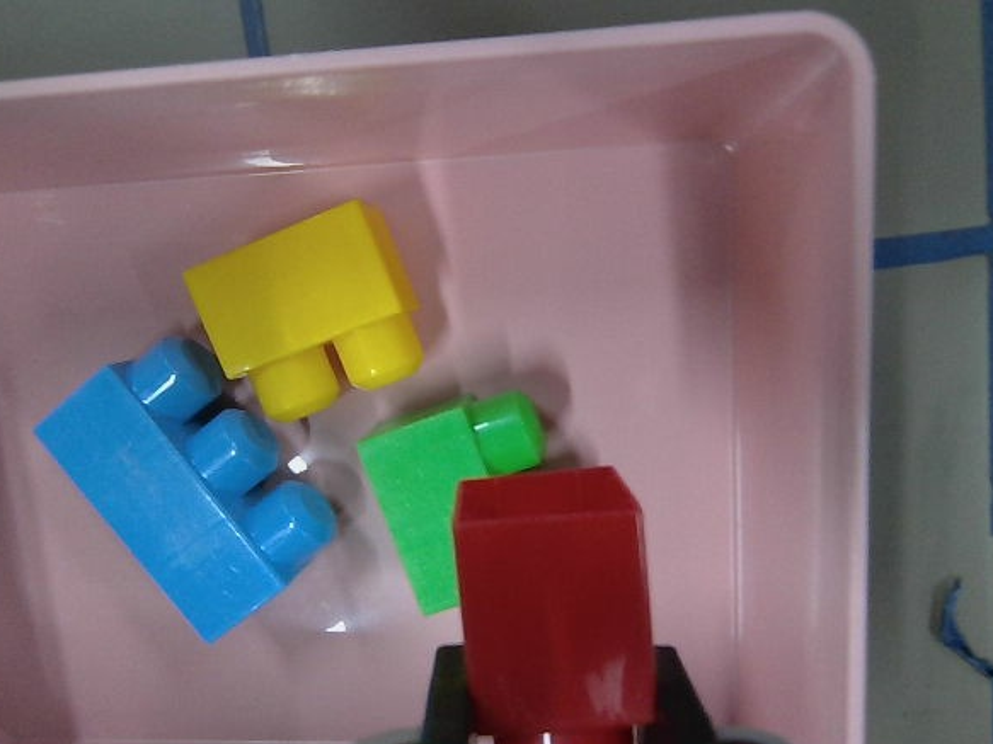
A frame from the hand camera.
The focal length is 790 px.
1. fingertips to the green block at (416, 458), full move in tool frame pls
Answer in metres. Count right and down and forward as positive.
-0.038, -0.031, 0.099
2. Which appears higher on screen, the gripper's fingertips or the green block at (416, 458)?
the green block at (416, 458)
